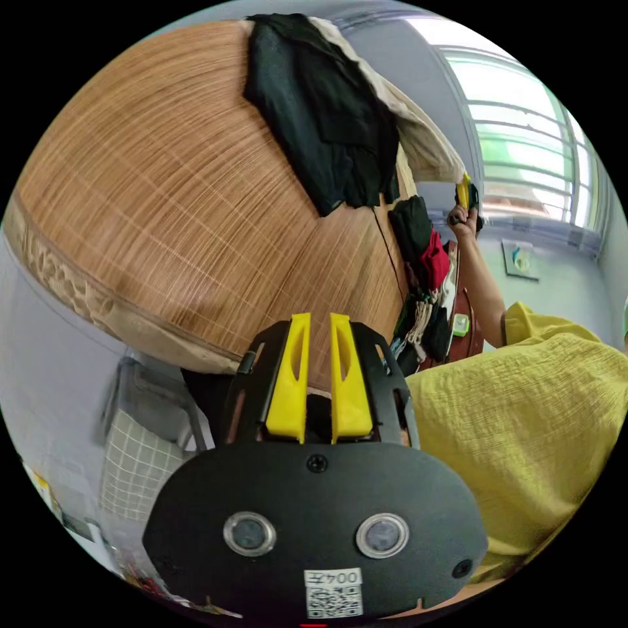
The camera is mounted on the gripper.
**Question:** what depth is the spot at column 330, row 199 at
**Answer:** 0.414m

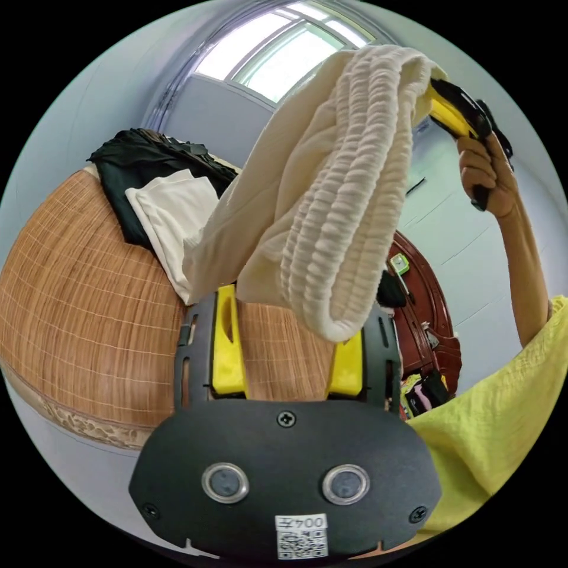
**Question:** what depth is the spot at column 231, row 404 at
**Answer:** 0.049m

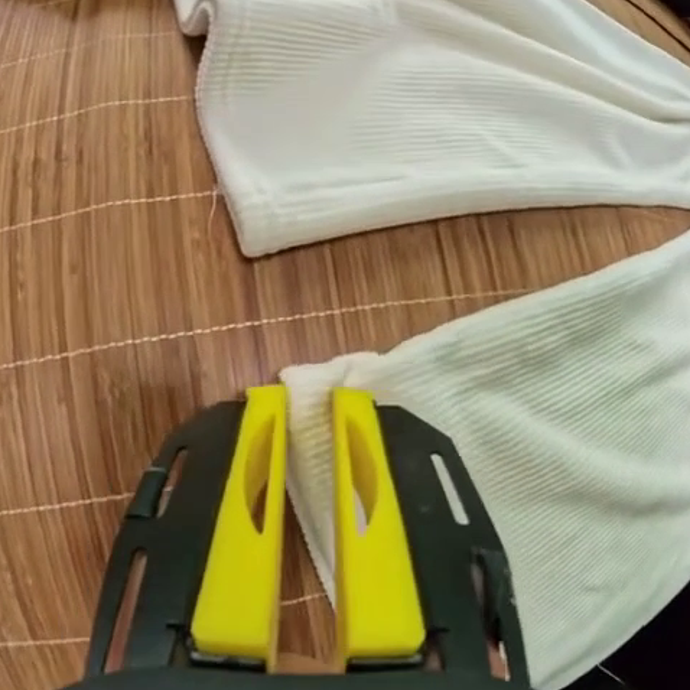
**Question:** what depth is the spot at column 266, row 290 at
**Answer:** 0.178m

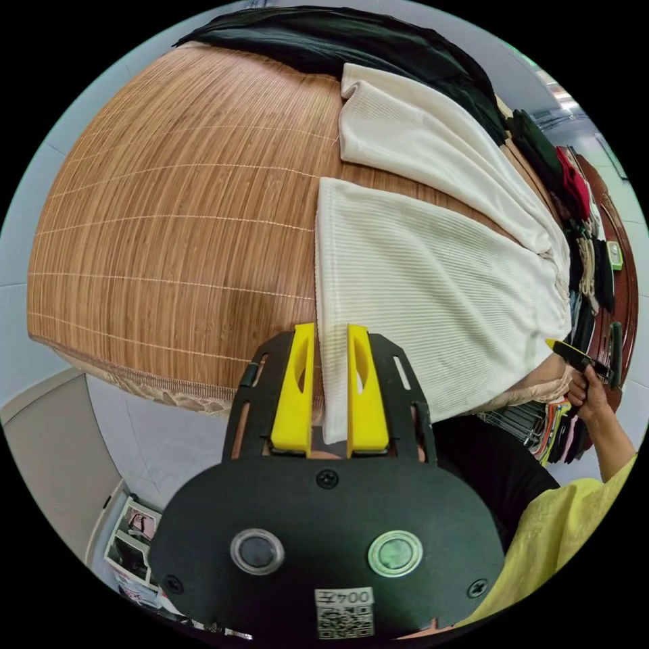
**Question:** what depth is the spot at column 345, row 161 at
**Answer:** 0.161m

